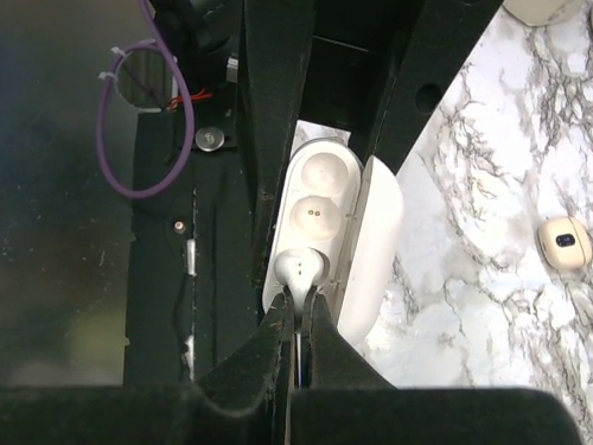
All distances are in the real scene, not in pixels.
need distance point (109, 299) to point (414, 125)
roughly 14.9 in
Range to point (528, 347)?
roughly 16.8 in
How much further from the lens than point (414, 125) is point (187, 16)?
roughly 9.9 in
Camera distance of point (90, 261)?
roughly 18.1 in
How long would a straight line from point (203, 16) to point (90, 261) be?
roughly 9.9 in
